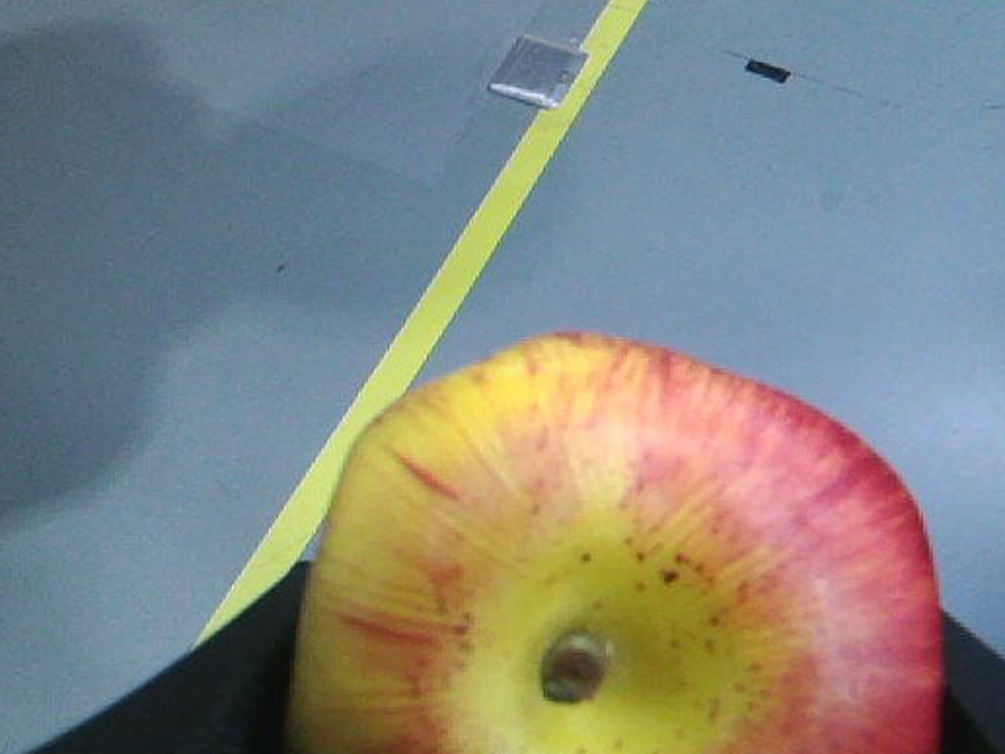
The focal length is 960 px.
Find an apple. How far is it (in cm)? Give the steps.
Position in the image: (612, 630)
Edge pixels: (302, 613), (937, 613)
Span in pixels = 937 - 302 = 635 px
Real span ~ 6.0 cm
Depth = focal length * real span / span in pixels = 960 * 6.0 / 635 = 9.1 cm
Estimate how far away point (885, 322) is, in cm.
116.7
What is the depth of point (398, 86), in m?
1.437
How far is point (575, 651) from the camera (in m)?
0.090
